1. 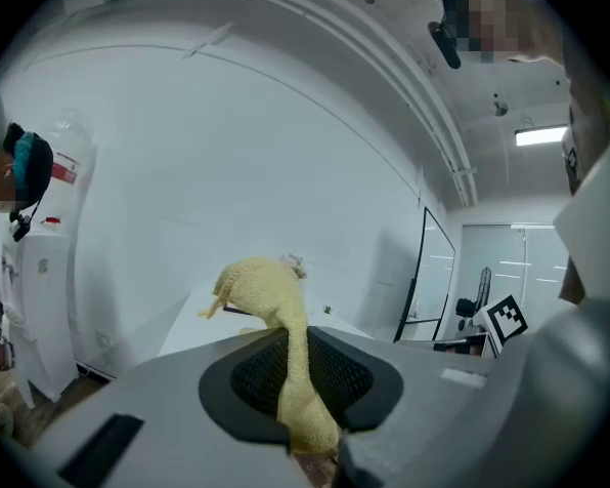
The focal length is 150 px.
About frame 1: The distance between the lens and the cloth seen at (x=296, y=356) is 9.5 cm.
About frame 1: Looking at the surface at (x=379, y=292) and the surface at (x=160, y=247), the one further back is the surface at (x=379, y=292).
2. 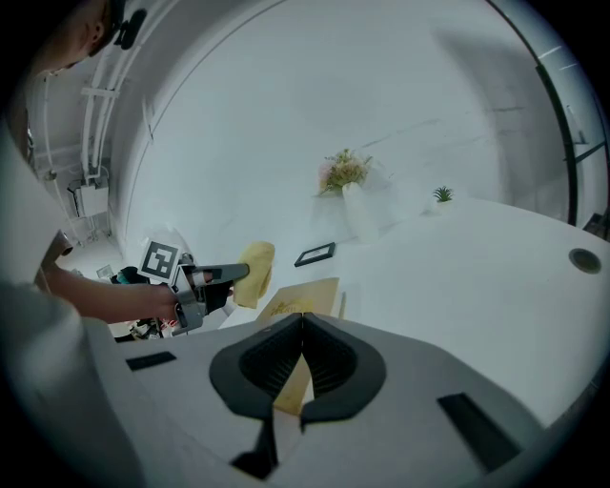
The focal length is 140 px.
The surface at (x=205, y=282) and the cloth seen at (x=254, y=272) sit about 9.8 cm from each other.
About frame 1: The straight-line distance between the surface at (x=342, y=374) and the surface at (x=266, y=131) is 102.1 cm.
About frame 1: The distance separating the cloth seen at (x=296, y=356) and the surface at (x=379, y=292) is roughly 138.0 cm.
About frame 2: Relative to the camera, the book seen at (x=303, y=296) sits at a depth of 26.1 cm.
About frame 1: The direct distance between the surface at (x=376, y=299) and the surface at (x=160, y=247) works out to 152.3 cm.
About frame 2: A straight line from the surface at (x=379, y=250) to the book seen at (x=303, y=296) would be 26.3 cm long.
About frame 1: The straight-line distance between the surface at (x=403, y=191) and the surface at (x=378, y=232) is 65.1 cm.
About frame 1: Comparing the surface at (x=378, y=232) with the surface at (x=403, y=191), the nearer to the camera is the surface at (x=378, y=232).
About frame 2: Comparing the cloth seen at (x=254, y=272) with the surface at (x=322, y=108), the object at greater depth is the surface at (x=322, y=108).
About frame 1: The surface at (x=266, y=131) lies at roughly 75.9 cm from the camera.
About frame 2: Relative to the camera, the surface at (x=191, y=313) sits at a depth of 18.6 cm.
